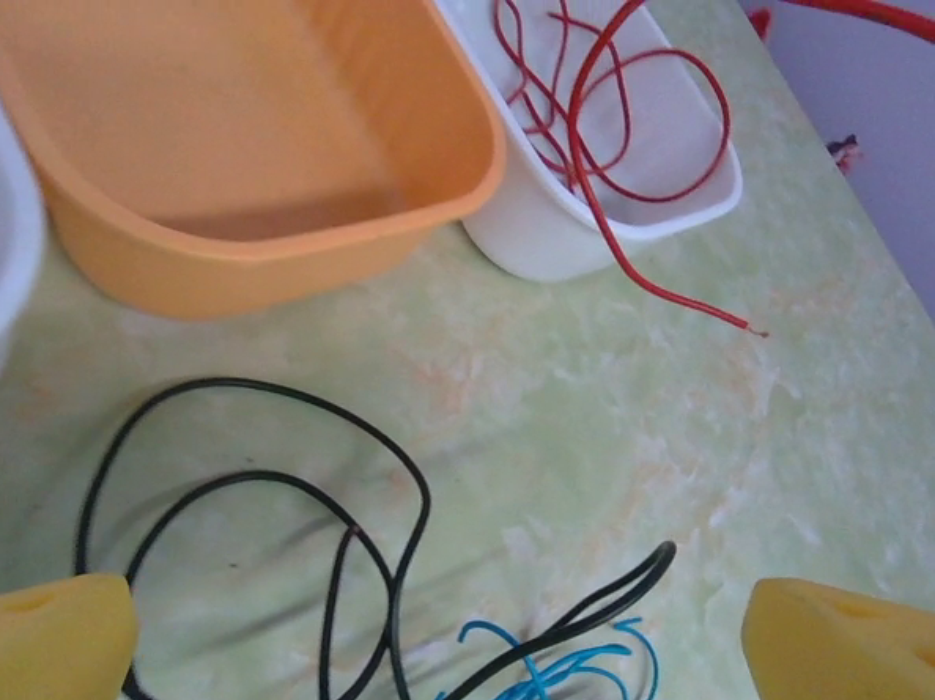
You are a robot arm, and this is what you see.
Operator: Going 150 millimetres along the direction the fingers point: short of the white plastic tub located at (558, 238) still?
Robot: yes
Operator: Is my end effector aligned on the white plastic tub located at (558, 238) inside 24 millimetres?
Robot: no
